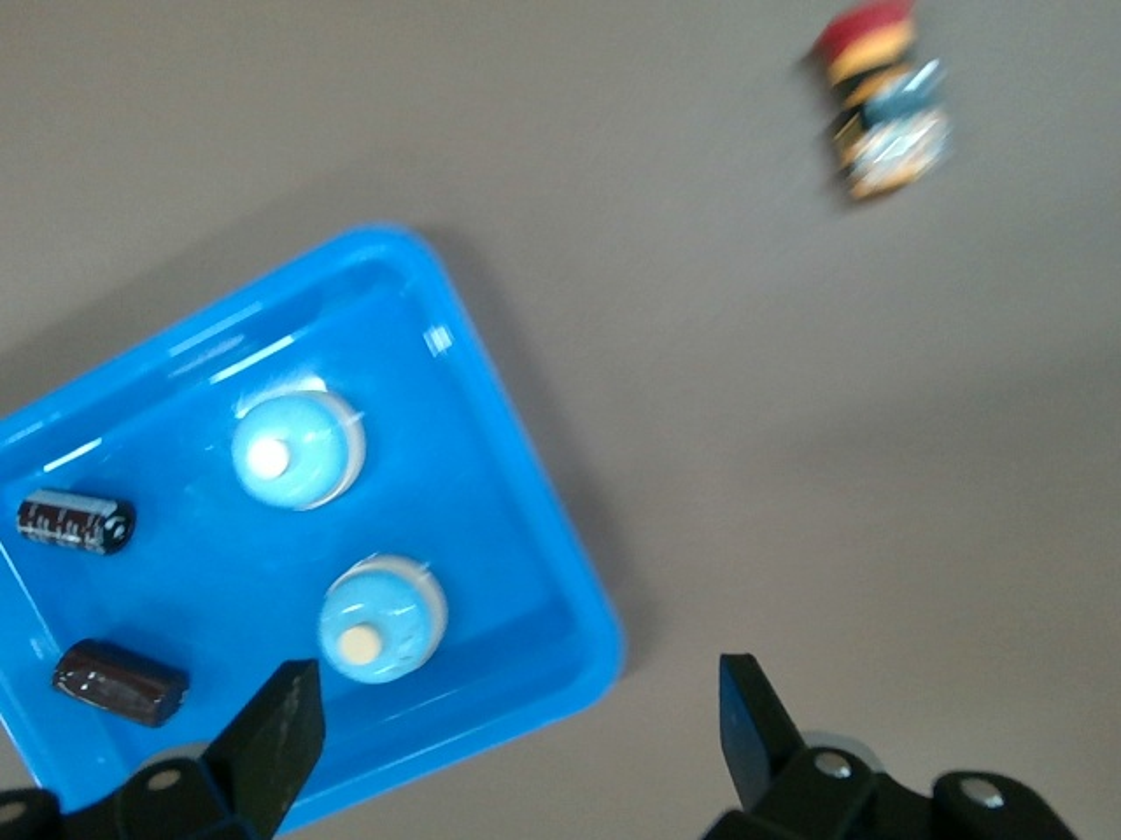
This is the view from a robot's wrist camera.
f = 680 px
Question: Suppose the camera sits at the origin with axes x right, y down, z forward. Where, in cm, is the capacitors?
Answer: (-25.6, 5.2, 35.2)

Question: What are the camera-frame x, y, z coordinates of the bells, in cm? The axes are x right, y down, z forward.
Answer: (-12.9, 1.4, 32.8)

